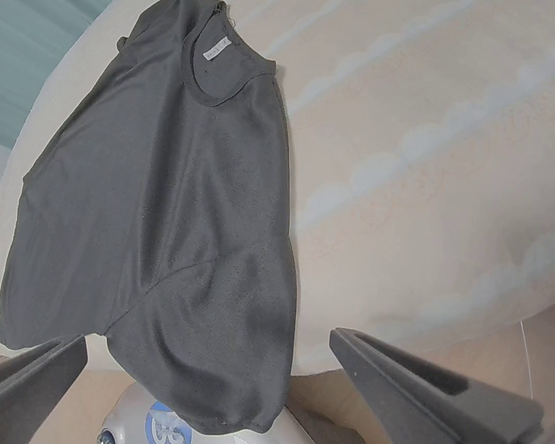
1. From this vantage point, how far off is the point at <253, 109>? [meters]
Depth: 0.192 meters.
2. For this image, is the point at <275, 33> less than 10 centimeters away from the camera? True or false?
False
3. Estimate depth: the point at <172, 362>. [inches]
It's about 6.5 inches away.
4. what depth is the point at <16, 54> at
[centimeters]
102.6 centimeters, roughly.
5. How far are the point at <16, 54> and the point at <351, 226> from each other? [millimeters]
Looks like 2269 millimeters.
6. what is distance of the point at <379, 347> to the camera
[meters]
It's 0.085 meters away.
